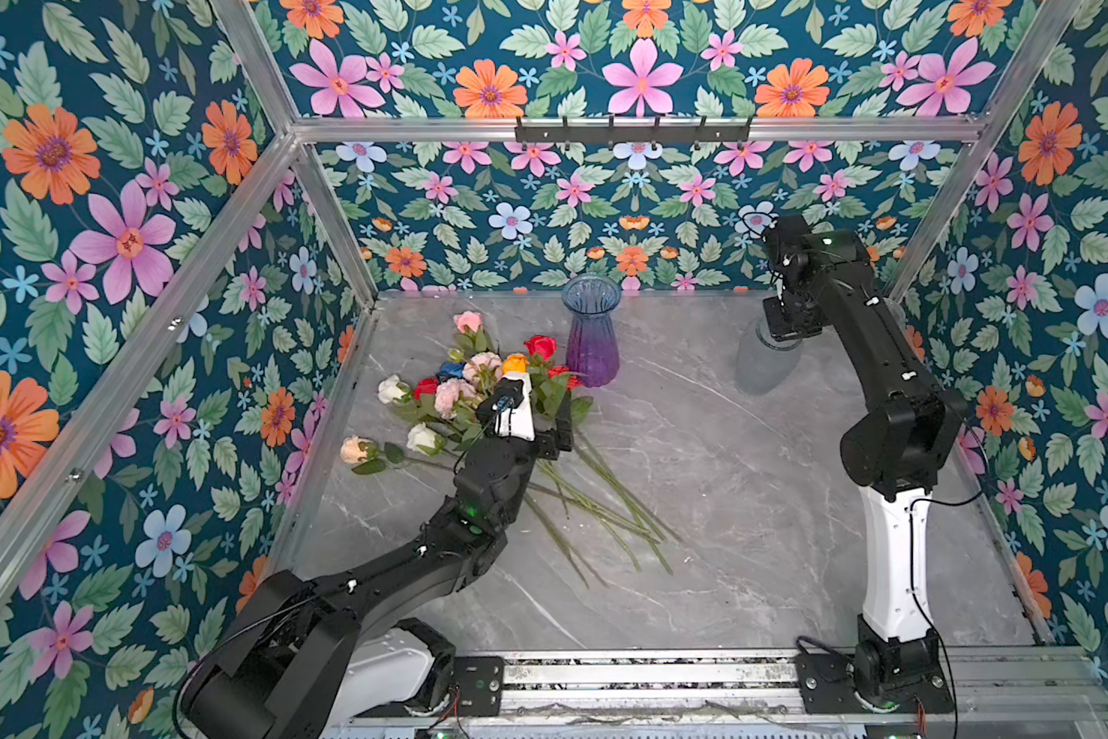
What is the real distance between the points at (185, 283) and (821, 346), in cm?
107.7
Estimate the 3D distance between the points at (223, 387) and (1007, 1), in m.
1.293
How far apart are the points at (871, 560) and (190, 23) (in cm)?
113.0
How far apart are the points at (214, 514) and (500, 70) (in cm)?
80.0
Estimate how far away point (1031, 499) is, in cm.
87.4
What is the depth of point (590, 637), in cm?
80.3
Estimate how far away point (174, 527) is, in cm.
72.5
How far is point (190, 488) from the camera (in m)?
0.755
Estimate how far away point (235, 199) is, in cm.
81.2
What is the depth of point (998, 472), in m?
0.949
